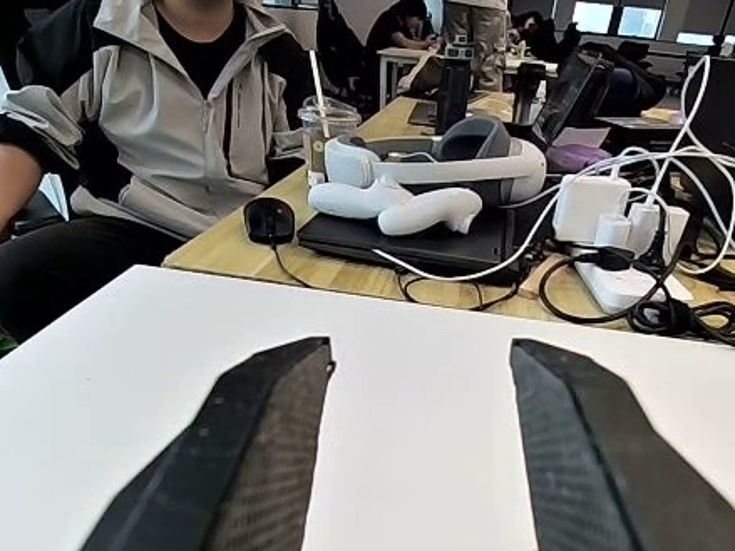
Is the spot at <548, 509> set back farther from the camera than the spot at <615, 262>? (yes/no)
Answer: No.
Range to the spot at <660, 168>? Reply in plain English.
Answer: 58.2 centimetres from the camera.
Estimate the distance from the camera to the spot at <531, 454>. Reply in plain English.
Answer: Maybe 8.3 centimetres.
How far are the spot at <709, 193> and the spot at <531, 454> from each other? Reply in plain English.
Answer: I get 67.5 centimetres.
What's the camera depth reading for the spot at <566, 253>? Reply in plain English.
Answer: The depth is 63.6 centimetres.
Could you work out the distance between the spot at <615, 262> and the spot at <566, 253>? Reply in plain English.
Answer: About 9.7 centimetres.
